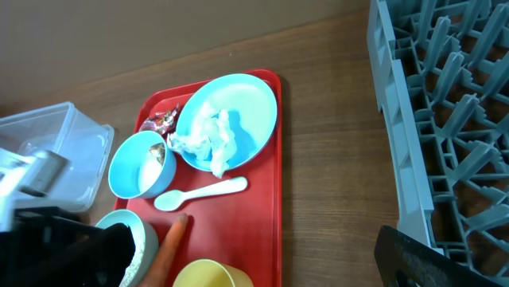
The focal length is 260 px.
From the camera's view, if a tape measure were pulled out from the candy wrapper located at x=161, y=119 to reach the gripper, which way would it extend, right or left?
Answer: Right
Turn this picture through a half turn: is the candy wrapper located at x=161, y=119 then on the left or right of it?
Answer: Right
